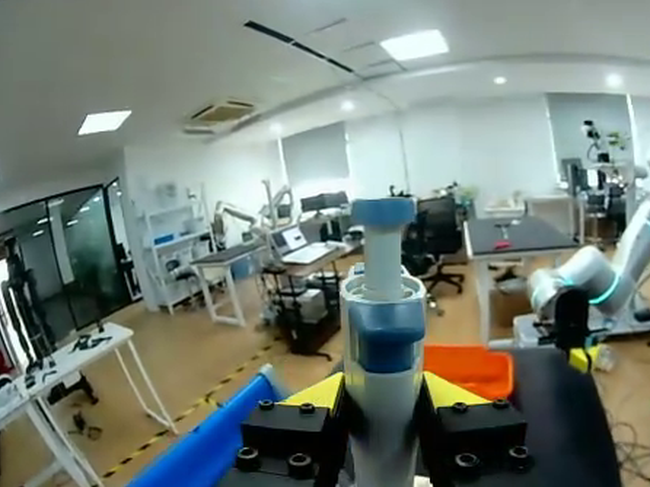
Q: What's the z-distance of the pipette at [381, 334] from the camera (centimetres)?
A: 9
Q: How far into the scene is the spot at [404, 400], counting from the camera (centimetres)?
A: 9
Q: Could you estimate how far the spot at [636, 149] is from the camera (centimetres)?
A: 306
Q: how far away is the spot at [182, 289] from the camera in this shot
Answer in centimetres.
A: 429
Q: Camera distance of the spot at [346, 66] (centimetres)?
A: 313
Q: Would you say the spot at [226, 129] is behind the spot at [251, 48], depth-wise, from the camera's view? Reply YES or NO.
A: YES
